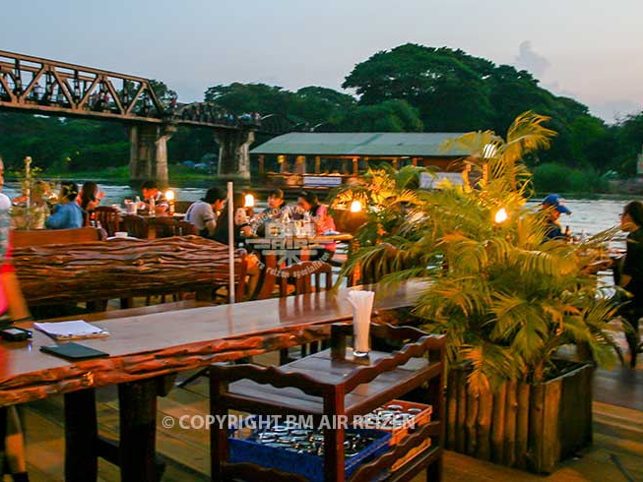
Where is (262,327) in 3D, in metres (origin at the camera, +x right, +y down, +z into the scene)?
(-0.25, 0.36, 3.36)

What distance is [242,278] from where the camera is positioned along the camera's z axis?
196 inches

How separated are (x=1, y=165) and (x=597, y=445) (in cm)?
306

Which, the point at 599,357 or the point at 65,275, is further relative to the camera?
the point at 65,275

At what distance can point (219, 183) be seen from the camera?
67.3 metres

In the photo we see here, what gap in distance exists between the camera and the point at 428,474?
3.02 metres

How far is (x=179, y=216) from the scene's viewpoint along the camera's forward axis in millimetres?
12093

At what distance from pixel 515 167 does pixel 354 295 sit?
210 cm

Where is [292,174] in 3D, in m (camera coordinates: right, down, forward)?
(-1.69, -3.92, 47.22)

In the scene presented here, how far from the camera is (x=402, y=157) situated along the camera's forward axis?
46544 millimetres

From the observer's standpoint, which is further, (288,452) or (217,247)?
(217,247)

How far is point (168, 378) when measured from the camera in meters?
3.23

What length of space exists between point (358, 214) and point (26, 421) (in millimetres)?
6215

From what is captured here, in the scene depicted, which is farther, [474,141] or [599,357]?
[474,141]

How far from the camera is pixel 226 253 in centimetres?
562

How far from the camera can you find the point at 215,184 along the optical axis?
223ft

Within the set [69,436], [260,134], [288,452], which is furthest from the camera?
[260,134]

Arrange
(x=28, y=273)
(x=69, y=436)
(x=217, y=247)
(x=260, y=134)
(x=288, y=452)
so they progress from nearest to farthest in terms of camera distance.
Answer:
1. (x=288, y=452)
2. (x=69, y=436)
3. (x=28, y=273)
4. (x=217, y=247)
5. (x=260, y=134)

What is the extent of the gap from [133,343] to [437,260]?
1.92 metres

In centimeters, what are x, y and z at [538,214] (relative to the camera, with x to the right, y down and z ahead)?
(109, -13, 407)

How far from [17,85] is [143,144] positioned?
15.7 m

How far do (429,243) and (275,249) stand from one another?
371 cm

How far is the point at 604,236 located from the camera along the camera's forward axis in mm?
4335
